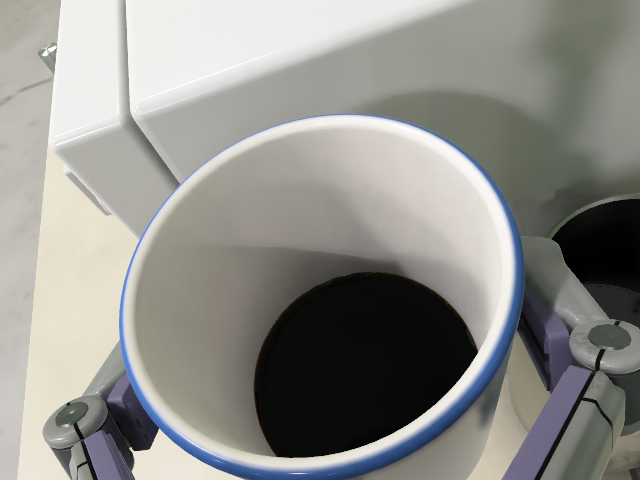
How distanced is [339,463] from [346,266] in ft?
0.317

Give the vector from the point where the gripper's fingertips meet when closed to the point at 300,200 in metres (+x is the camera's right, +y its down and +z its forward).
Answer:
(-0.009, -0.028, 0.016)

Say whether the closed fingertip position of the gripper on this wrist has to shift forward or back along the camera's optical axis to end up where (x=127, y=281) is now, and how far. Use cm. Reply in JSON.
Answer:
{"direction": "back", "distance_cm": 1.8}

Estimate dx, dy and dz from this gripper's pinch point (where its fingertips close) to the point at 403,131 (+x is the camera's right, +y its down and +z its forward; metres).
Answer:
(0.014, -0.040, -0.013)

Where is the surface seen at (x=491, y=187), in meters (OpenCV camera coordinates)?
(0.033, -0.010, 0.102)

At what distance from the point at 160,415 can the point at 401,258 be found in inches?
3.64

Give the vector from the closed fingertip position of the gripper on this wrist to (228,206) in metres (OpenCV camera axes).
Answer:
(-0.027, -0.025, 0.005)

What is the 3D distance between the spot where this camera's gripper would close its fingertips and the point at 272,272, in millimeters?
38

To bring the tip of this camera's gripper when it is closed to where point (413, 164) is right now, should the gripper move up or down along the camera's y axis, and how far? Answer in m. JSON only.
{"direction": "up", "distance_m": 0.034}

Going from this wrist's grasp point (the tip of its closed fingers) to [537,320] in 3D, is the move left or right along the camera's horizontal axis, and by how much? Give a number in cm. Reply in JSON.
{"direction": "right", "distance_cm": 3.6}

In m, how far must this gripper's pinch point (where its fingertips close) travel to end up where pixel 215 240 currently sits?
0.035

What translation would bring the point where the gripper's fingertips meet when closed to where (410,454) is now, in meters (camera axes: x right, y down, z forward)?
(0.010, 0.016, -0.046)

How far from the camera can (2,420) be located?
1.460 metres

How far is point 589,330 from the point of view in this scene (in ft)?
0.294

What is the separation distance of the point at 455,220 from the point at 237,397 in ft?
0.254

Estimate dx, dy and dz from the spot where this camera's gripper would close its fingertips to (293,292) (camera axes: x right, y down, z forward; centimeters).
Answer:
(-1.2, 0.0, 4.7)

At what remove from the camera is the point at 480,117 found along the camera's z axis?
0.707 ft

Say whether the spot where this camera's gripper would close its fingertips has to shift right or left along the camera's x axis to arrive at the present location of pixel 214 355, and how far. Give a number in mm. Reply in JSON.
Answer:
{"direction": "left", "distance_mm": 32}

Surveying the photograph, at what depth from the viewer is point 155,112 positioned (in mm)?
177

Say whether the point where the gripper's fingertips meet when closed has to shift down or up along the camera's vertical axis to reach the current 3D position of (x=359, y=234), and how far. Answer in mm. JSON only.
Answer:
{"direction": "up", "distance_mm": 18}
